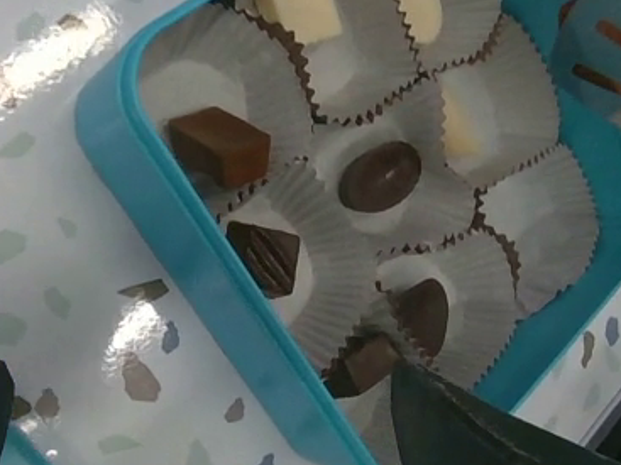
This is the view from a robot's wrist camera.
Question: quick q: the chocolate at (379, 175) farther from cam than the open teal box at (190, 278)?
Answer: Yes

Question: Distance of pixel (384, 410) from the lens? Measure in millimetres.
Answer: The distance between the lens and pixel (384, 410) is 268 millimetres.

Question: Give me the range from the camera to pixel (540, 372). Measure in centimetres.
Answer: From the viewpoint of this photo, pixel (540, 372) is 26.2 centimetres away.

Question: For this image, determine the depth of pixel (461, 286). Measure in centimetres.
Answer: Seen from the camera, pixel (461, 286) lies at a depth of 30.0 centimetres.

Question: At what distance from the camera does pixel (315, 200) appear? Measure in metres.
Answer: Pixel (315, 200) sits 0.253 metres from the camera.

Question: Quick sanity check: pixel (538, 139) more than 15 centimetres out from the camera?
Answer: Yes

